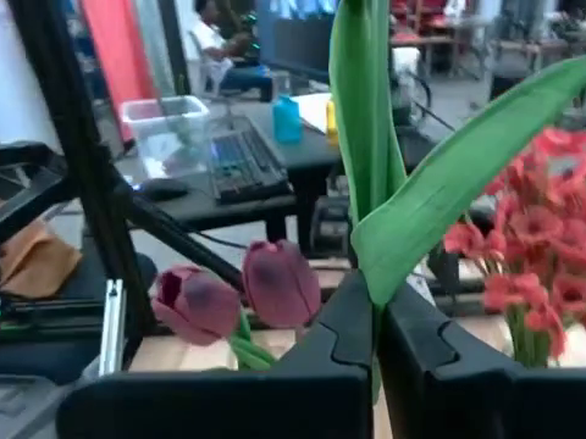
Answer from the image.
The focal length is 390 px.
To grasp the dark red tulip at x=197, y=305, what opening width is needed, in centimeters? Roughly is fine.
3 cm.
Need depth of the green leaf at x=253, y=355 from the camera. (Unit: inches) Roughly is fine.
8 in.
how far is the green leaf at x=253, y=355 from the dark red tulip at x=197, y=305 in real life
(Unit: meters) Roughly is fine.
0.07 m.
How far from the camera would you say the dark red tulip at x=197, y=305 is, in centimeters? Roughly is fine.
16 cm.
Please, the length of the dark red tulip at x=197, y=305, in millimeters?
42 mm.
